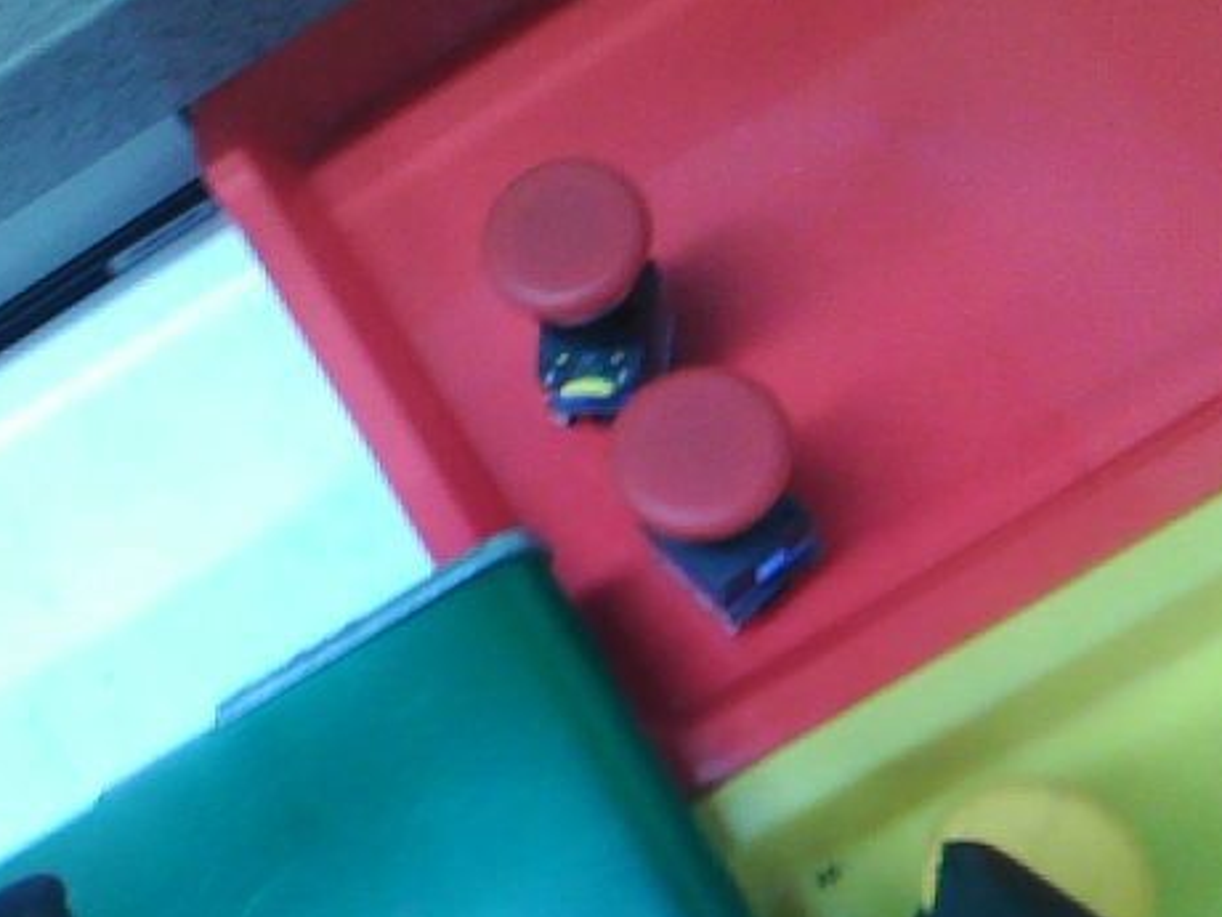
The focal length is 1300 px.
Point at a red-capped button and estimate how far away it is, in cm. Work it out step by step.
Pixel: (569, 221)
Edge pixels: (484, 241), (649, 241)
Span in the image = 649 − 484 = 165 px
Real span ≈ 3.6 cm
Distance from the camera = focal length × real span / span in the image = 1300 × 3.6 / 165 = 28.4 cm
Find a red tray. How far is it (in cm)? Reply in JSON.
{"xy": [1018, 240], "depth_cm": 33.6}
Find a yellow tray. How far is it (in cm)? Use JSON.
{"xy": [1172, 684], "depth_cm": 30.1}
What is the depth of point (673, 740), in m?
0.296
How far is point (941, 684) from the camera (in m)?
0.285
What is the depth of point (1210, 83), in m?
0.334
